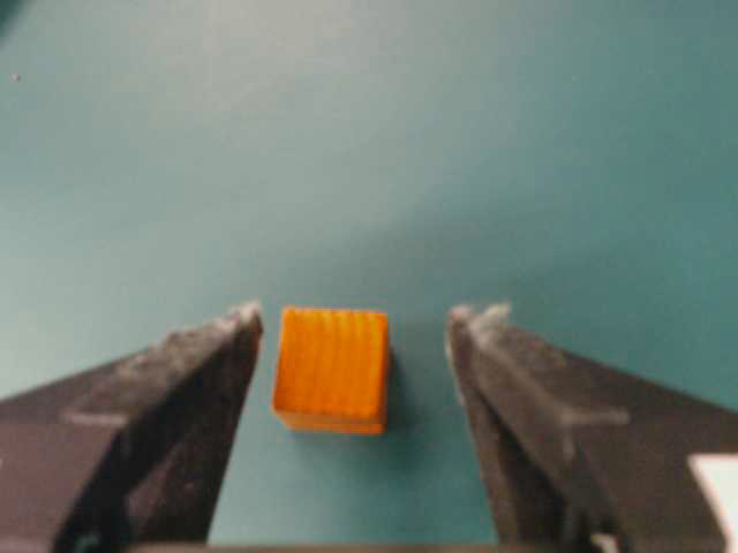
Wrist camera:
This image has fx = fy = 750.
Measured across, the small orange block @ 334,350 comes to 2 cm.
